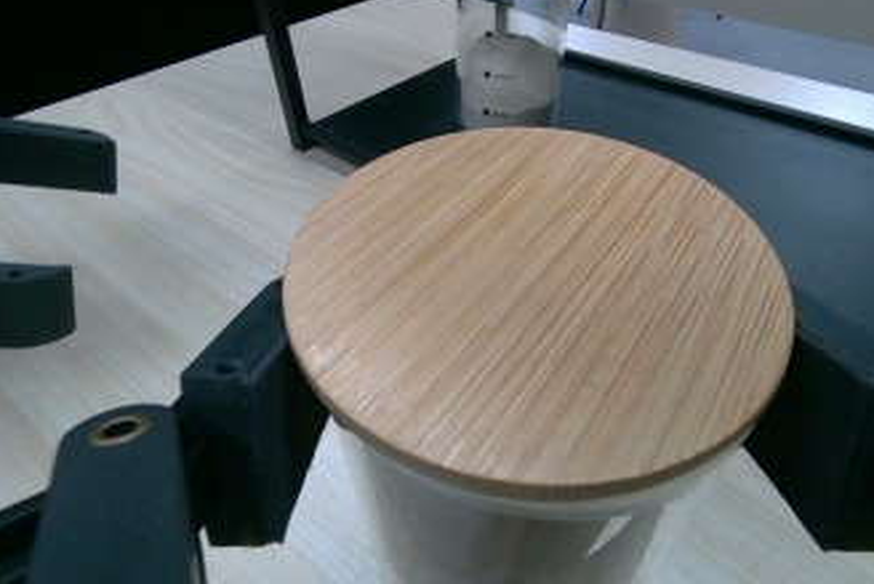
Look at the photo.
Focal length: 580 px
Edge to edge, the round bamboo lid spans 2.3 inches.
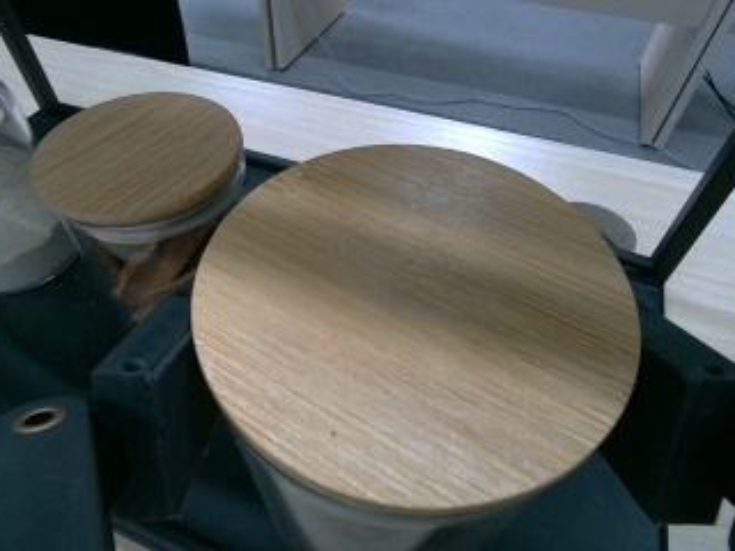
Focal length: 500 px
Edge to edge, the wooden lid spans 2.2 inches.
